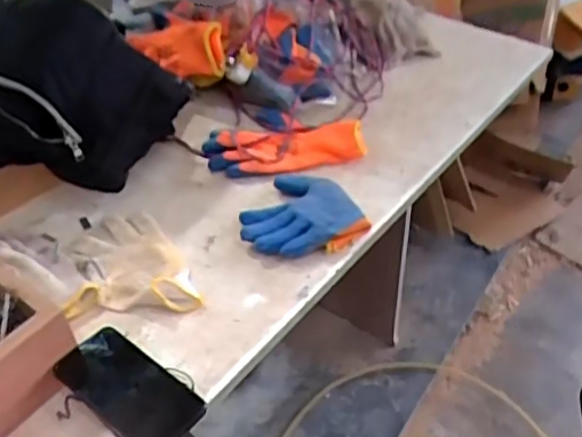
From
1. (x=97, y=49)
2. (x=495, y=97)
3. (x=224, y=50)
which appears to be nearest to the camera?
(x=97, y=49)

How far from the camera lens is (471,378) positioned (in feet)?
5.271

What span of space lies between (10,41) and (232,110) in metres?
0.390

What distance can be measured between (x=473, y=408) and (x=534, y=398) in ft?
0.517

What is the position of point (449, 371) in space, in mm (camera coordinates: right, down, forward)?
(392, 377, 1619)

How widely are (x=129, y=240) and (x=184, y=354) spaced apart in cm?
18.9

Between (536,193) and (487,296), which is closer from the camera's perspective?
(487,296)

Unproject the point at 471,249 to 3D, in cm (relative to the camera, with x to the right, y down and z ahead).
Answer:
(54.1, 9.4, 196.2)

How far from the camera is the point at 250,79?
3.484ft

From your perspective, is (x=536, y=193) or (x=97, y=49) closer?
(x=97, y=49)

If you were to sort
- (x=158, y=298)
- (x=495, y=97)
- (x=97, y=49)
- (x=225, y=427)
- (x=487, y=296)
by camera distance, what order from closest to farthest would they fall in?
(x=158, y=298) < (x=97, y=49) < (x=495, y=97) < (x=225, y=427) < (x=487, y=296)

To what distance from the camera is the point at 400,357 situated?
164.6 centimetres

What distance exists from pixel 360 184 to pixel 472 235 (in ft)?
3.738

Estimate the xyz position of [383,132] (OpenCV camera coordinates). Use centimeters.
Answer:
(14.5, -13.6, 103.1)

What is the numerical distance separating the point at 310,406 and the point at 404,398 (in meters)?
0.223

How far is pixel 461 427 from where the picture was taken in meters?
1.542

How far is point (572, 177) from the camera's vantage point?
219.4 cm

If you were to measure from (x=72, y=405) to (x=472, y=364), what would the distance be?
1.179 metres

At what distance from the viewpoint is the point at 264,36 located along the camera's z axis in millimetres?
1054

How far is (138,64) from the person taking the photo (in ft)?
2.895

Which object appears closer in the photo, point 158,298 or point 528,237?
point 158,298

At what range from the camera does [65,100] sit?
793 millimetres

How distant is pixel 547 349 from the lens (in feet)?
5.644
